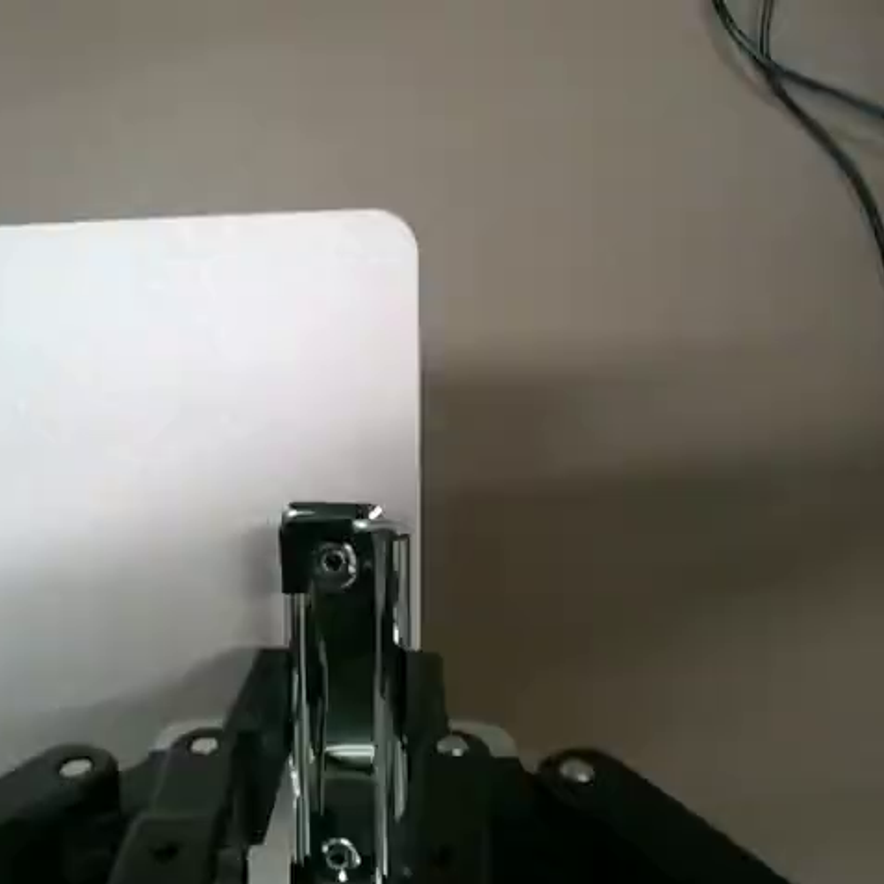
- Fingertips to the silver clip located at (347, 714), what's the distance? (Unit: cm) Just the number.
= 1.3
